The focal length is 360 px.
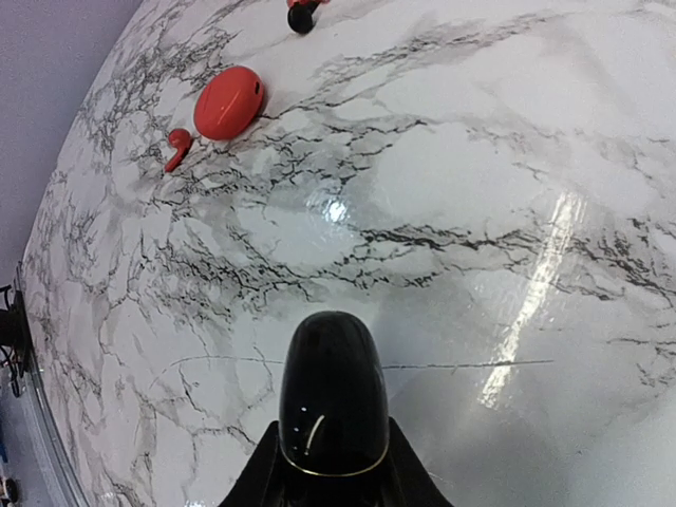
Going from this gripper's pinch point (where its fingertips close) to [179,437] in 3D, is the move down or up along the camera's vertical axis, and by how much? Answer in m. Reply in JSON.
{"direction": "down", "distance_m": 0.052}

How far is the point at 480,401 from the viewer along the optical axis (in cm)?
10.2

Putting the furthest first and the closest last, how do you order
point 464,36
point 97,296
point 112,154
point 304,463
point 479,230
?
point 112,154, point 97,296, point 464,36, point 479,230, point 304,463

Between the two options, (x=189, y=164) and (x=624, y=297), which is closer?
(x=624, y=297)

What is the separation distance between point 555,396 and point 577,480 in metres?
0.029

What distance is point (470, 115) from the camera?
0.128m

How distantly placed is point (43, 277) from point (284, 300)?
0.461m

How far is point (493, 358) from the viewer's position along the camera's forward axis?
10.4 cm

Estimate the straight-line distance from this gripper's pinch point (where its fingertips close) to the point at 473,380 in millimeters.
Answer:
48

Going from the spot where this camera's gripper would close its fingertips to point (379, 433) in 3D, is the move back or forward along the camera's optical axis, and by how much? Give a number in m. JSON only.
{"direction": "back", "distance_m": 0.027}

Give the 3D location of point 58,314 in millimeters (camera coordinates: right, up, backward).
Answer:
(-307, -71, -331)

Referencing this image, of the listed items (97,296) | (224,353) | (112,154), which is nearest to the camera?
(224,353)

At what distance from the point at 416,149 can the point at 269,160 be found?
3.15 inches

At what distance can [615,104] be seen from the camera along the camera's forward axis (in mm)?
96

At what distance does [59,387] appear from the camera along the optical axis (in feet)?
0.968

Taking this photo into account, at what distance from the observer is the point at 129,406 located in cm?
20.7

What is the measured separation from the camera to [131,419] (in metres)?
0.203

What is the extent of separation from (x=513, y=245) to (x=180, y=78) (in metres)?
0.303

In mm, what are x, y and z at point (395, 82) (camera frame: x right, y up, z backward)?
(30, 76, -152)

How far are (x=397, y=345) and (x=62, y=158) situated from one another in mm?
658

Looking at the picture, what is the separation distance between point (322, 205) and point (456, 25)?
10.7cm

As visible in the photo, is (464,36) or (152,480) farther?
(152,480)

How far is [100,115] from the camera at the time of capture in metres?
0.418

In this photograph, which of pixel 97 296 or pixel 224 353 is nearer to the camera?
pixel 224 353

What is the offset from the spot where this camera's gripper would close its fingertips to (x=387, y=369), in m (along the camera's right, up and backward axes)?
(0.019, 0.011, -0.029)

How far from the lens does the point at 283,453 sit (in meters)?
0.068

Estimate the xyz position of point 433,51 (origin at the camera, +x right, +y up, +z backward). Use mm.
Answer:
(48, 91, -144)
